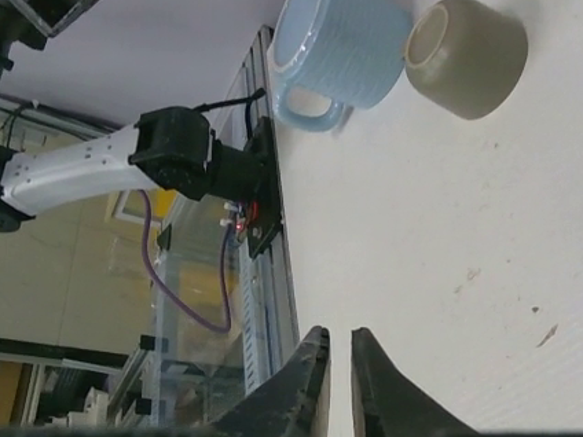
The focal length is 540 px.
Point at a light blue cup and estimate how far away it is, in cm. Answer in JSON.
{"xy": [341, 33], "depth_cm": 40.6}
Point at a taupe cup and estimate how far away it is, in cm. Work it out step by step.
Pixel: (464, 50)
Edge pixels: (412, 30), (515, 82)
Span in the image = sqrt((515 - 412)^2 + (82 - 30)^2) = 115 px
True span: about 7.2 cm
Distance from the camera = focal length * true span / span in the image = 540 * 7.2 / 115 = 33.8 cm
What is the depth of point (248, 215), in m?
0.658
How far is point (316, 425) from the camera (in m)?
0.096
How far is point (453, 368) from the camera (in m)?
0.319
